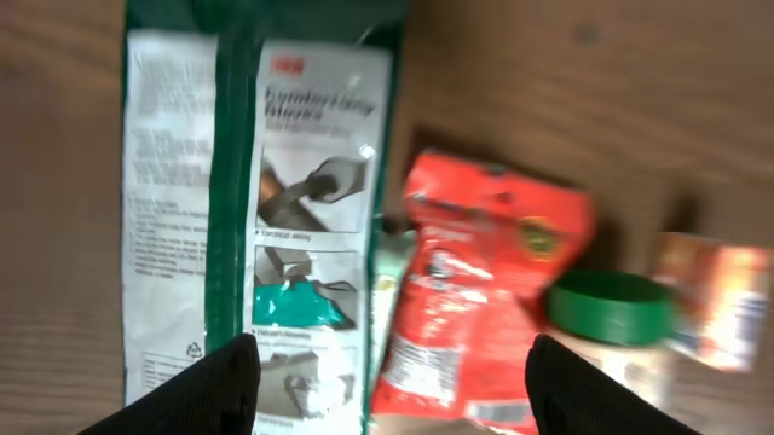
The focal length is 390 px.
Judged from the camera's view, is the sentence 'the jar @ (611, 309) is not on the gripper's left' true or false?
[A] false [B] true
[B] true
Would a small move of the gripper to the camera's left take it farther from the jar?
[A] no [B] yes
[B] yes
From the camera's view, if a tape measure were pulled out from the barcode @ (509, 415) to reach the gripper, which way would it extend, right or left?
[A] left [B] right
[A] left
